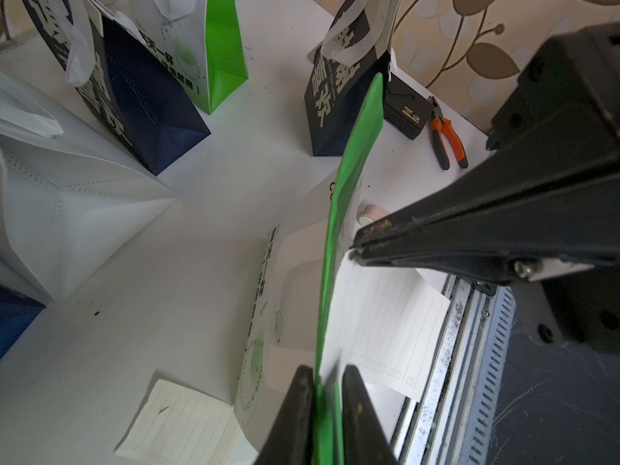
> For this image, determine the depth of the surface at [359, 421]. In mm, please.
68 mm
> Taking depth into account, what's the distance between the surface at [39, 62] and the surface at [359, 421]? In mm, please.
565 mm
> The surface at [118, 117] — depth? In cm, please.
27.9 cm
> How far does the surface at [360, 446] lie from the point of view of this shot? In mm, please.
60 mm
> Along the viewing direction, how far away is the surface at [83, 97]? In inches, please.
13.5 in
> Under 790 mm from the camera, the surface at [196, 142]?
Yep
